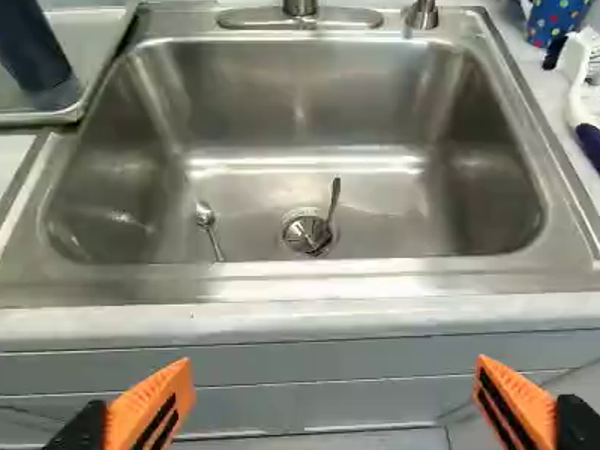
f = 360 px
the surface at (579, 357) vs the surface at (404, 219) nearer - The surface at (579, 357).
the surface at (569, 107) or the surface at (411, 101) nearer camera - The surface at (569, 107).
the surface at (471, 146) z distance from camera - 55.8 centimetres.
